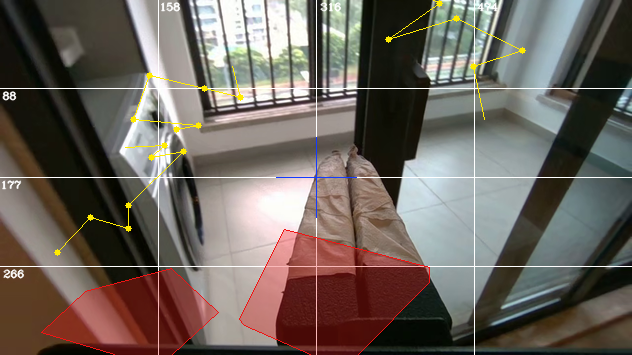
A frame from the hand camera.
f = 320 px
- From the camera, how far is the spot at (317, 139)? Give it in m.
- Approximately 2.26 m.
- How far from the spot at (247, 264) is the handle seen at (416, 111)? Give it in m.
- 1.19 m
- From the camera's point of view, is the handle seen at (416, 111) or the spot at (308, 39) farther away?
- The spot at (308, 39) is the more distant one.
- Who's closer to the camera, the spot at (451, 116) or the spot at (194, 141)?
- Looks like the spot at (194, 141).
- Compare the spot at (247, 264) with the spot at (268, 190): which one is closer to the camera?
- The nearer one is the spot at (247, 264).
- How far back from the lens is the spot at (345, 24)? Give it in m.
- Around 2.04 m.
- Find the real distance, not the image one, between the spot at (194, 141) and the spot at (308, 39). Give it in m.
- It's about 0.95 m.
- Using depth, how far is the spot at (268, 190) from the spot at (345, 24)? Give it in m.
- Estimated: 1.16 m.
